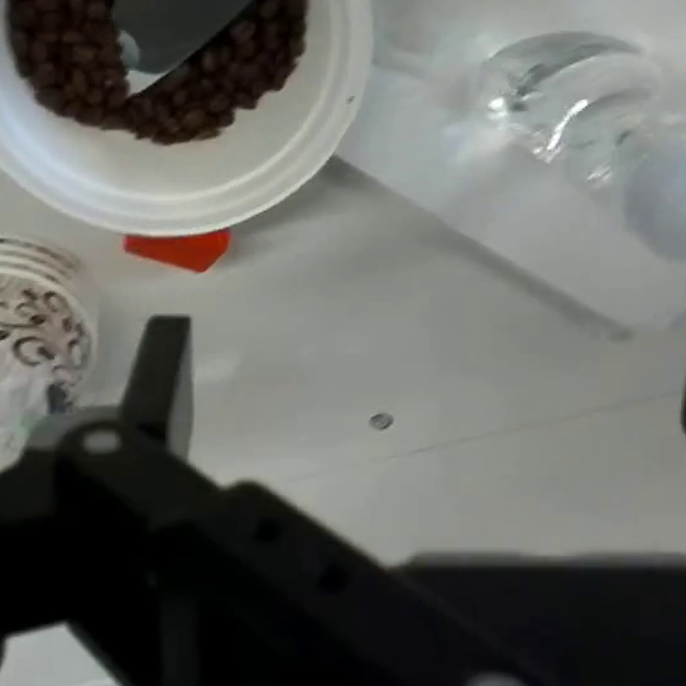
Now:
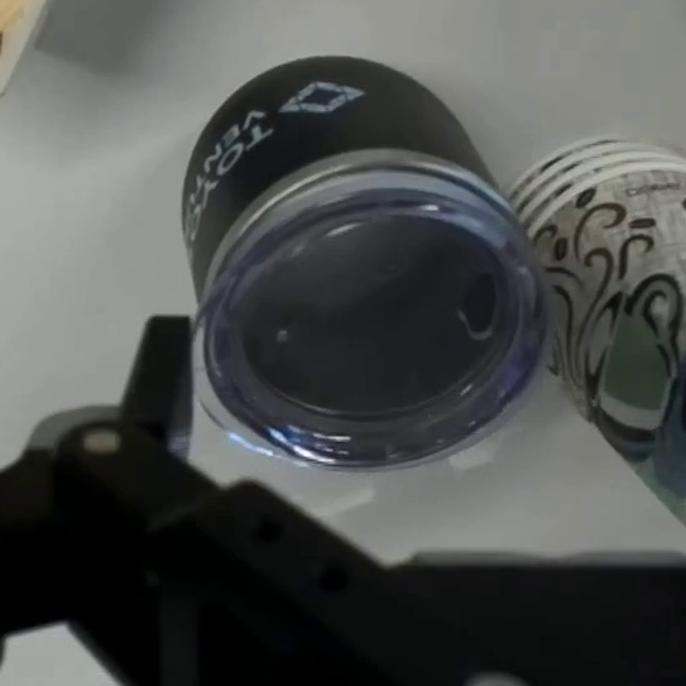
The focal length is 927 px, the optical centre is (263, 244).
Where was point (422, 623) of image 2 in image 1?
on the gripper
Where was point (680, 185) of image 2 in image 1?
[5, 288]
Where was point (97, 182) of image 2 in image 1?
out of view
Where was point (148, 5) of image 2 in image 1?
out of view
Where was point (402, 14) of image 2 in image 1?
out of view
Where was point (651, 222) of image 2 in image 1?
out of view
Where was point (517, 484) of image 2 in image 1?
out of view
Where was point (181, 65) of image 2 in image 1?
out of view
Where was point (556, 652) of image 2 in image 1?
on the gripper
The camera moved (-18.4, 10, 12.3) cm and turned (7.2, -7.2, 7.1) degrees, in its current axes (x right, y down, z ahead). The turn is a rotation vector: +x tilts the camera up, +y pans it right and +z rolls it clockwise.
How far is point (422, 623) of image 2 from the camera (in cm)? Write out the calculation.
Match in image 1: it moves with the camera, so can't triangulate
Estimated depth ≈ 7.6 cm
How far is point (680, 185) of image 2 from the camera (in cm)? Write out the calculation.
Match in image 1: (5, 288)
Lens distortion: small
With the camera's turn undone = (5, 288) rotated by (-7.2, 7.2, -7.1) degrees = (138, 428)
Shift in x = 138 − 680 = -542 px
Pixels from centre = 138 − 263 = -125 px
Depth = (focal length × move right − pixels from centre × move ahead) / shift = (927 × (-18.4) − (-125) × 12.3) / (-542) = (-17056.8 − (-1537.5)) / (-542) = -15519.3 / (-542) = 28.6 cm
